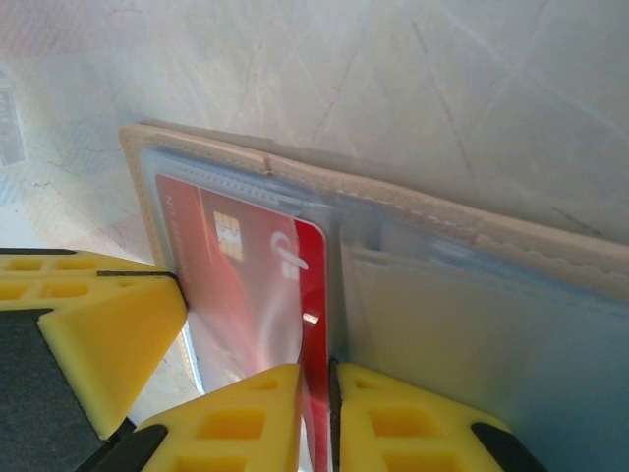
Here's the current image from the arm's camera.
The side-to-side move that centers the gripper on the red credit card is 1.5 centimeters left.
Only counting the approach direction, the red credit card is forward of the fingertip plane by 1.1 centimeters.
